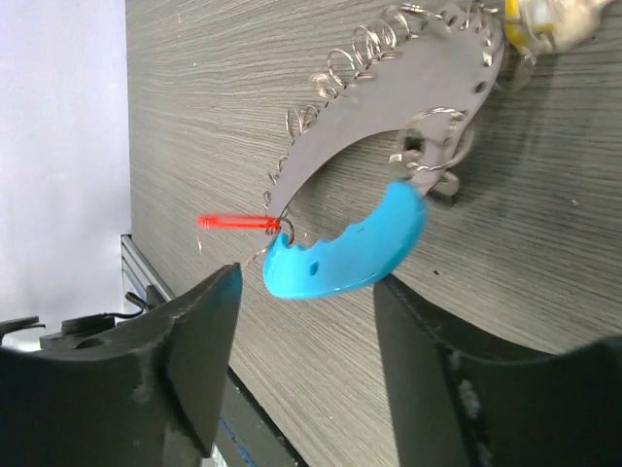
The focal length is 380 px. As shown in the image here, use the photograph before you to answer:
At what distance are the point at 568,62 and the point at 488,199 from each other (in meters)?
0.05

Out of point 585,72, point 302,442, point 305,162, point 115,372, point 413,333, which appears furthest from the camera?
point 302,442

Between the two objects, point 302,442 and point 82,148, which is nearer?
point 302,442

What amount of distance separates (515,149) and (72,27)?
703 millimetres

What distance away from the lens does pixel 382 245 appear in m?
0.14

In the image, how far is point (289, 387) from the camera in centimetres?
29.3

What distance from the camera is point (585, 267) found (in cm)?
13.0

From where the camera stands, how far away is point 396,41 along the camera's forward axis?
0.587 ft

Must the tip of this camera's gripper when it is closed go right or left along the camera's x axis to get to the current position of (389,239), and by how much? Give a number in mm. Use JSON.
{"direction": "right", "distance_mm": 30}

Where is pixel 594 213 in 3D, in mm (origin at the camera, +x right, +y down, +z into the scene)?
(95, -7, 126)

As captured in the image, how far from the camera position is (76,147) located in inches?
25.20

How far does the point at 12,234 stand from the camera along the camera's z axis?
24.61 inches

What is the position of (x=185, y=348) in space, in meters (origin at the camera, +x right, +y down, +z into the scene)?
(-0.029, 0.026, 0.086)

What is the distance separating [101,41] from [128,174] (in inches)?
8.78

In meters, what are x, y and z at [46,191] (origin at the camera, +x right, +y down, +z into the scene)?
(-0.449, -0.071, 0.635)

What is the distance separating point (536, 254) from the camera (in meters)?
0.14

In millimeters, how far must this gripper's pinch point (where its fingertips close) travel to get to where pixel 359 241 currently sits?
26

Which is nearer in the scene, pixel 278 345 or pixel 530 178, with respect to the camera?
pixel 530 178

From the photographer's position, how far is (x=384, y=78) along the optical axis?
7.09 inches

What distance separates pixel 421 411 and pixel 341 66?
188mm

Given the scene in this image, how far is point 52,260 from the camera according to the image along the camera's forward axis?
2.204ft

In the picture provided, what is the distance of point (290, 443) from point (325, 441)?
0.05 meters

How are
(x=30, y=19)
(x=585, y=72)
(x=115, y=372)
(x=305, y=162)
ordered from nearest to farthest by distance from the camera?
(x=115, y=372)
(x=585, y=72)
(x=305, y=162)
(x=30, y=19)

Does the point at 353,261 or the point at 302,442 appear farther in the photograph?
the point at 302,442

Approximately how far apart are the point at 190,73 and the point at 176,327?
14.96 inches

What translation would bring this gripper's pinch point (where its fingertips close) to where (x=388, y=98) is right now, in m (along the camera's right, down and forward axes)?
(0.038, -0.080, 0.027)

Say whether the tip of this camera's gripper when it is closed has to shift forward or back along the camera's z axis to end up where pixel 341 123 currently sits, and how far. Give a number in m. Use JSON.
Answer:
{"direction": "forward", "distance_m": 0.053}
